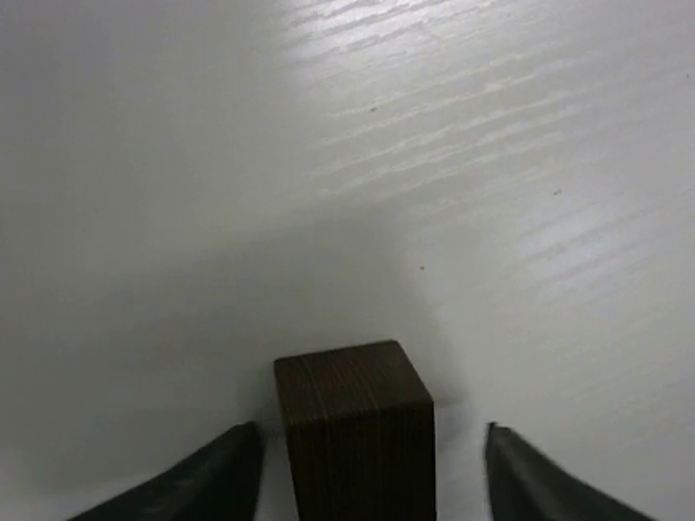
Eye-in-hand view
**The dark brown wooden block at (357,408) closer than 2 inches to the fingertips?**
Yep

